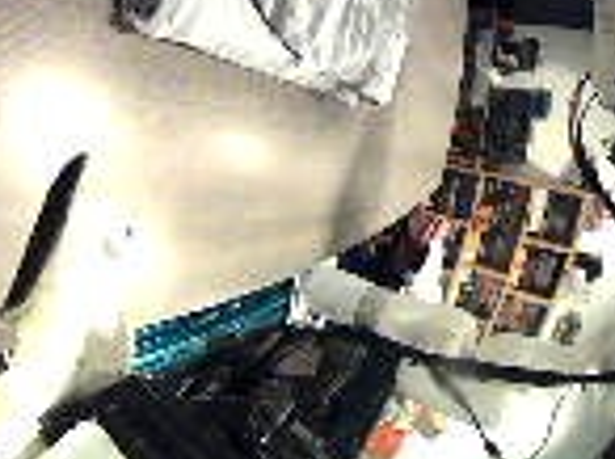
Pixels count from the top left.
What's the additional depth of the surface at 503,225 compared with the surface at 351,107 (m)?

1.904 meters

What is the depth value of the surface at 14,246 (m)?

0.149 meters

Going by depth from the camera, is the surface at 511,237 the nearer one relative to the surface at 162,124? True or false?

false

Would you say the surface at 65,98 lies more than 0.07 meters from where the camera is? True or false?

true

Camera-to-surface at 343,292 range (m)?

0.585 meters

